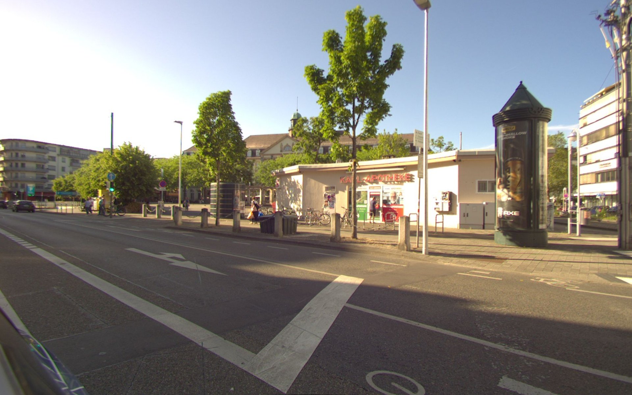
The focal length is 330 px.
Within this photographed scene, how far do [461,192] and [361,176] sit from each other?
6.95m

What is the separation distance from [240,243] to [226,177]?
18695 millimetres

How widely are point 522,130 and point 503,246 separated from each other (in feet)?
12.1

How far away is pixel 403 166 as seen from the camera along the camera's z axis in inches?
798

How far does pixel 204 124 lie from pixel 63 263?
35.7 ft

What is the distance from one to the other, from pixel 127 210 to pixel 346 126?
3158 centimetres

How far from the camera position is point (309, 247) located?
422 inches

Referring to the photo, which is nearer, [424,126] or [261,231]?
[424,126]

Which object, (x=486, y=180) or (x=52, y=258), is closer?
(x=52, y=258)

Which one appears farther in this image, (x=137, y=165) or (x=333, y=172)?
(x=137, y=165)

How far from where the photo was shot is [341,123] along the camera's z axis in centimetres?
1153

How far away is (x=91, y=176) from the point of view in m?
40.2

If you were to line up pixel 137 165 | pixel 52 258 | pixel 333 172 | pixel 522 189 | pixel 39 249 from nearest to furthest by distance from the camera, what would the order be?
pixel 52 258
pixel 39 249
pixel 522 189
pixel 333 172
pixel 137 165

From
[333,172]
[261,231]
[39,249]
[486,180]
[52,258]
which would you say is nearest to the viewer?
[52,258]

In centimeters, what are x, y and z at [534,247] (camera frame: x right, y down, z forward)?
(665, 148, 977)

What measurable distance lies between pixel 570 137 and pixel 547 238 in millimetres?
7333

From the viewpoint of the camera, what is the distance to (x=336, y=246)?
35.1 feet

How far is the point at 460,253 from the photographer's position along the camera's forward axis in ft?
30.2

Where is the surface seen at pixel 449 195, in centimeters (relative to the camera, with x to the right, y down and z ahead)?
(744, -5, 1768)

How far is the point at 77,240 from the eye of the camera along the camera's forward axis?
1083 centimetres

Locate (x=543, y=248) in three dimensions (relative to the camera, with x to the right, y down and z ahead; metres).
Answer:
(6.85, 1.49, 9.66)

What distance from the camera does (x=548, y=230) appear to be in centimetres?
1062

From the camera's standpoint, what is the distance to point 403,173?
2022cm
